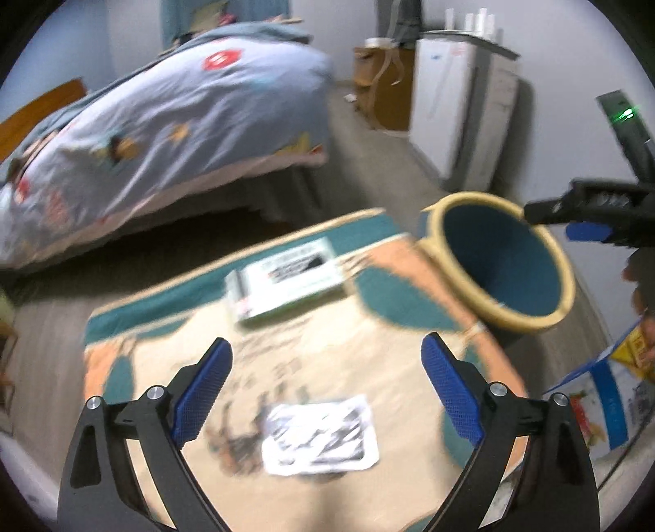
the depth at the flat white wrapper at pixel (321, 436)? Depth: 187 millimeters.
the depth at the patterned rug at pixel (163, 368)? Depth: 232 millimeters.
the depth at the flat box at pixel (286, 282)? Depth: 280 millimeters.
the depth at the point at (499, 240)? Depth: 400 millimeters.
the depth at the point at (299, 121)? Depth: 350 millimeters.
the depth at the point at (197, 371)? Depth: 79 millimeters.
